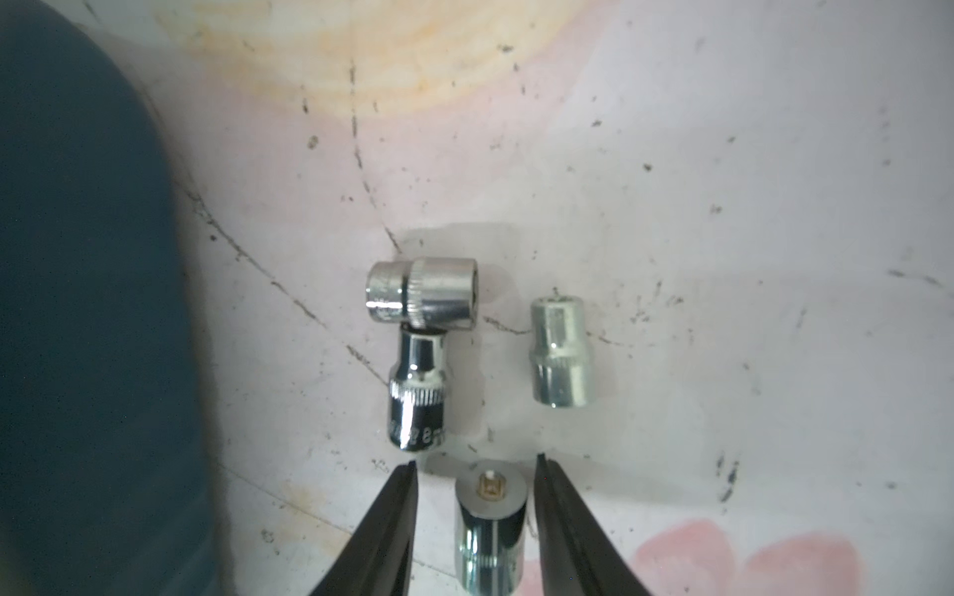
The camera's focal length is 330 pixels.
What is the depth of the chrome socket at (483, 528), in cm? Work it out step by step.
Real size ≈ 1.8 cm
Opposite edges: (455, 528), (523, 528)
Size in pixels = 523 - 455 = 68 px
Depth = focal length × real size / size in pixels = 330 × 1.8 / 68 = 8.7 cm
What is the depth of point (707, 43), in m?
0.07
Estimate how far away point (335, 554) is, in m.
0.11
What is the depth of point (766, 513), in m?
0.10
